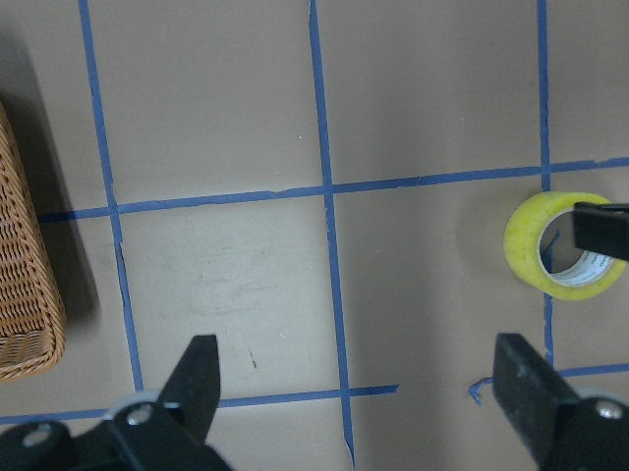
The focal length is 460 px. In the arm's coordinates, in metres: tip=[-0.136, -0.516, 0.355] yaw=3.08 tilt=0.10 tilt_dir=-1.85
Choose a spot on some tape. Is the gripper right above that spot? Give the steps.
Tape: pixel (564, 245)
Spot straight below the gripper: (333, 235)
Gap right in the image ~ 0.260 m
Gap up in the image ~ -0.017 m
Image right, in the arm's axes = (cos(yaw), sin(yaw)) = (cos(3.08), sin(3.08)) = (-0.998, 0.062)
Image up, in the arm's axes = (-sin(yaw), cos(yaw)) = (-0.062, -0.998)
Move = gap right * image right + gap up * image up = 0.260 * (-0.998, 0.062) + (-0.017) * (-0.062, -0.998) = (-0.258, 0.033) m
New position = tip + move = (-0.136, -0.516) + (-0.258, 0.033) = (-0.394, -0.483) m
Length of the move = sqrt((-0.258)**2 + 0.033**2) = 0.260 m
Lined up (within 0.02 m)? 0.260 >= 0.02, so no
